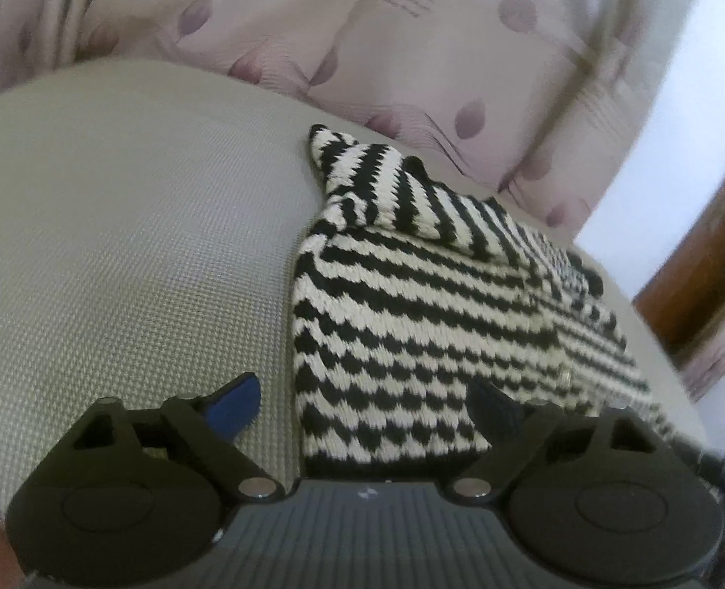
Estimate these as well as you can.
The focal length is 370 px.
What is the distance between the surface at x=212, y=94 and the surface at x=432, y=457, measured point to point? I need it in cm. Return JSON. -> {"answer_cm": 49.0}
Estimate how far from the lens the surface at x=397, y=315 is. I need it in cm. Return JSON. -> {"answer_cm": 23.3}
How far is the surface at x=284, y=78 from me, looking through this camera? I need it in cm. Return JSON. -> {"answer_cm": 53.4}
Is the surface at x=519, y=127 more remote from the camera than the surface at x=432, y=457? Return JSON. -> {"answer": true}
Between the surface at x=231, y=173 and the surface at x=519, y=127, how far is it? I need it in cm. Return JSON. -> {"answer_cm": 56.2}
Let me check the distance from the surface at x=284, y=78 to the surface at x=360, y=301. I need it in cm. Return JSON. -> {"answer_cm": 50.3}
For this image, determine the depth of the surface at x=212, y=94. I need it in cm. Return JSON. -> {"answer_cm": 41.0}
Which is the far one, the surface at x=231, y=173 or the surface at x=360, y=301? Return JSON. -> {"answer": "surface at x=231, y=173"}
